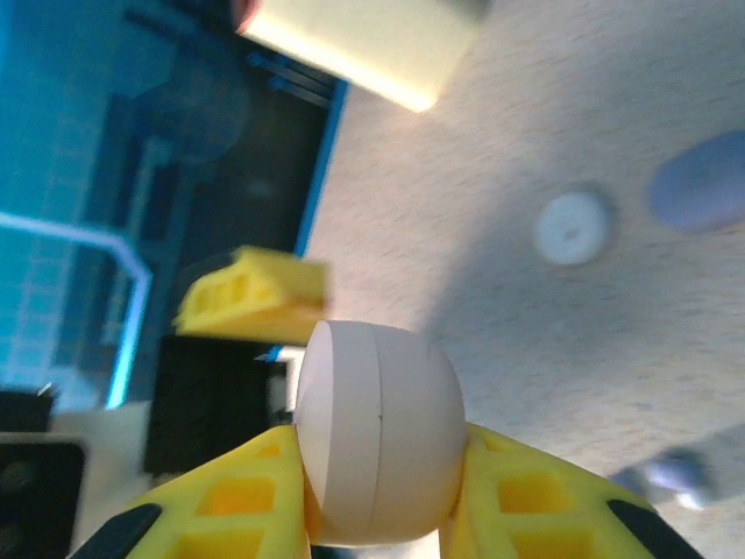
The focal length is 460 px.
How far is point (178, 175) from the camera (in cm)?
64.8
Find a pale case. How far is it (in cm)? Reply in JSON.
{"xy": [378, 432], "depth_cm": 7.0}
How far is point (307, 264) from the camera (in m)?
0.151
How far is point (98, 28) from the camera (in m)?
0.570
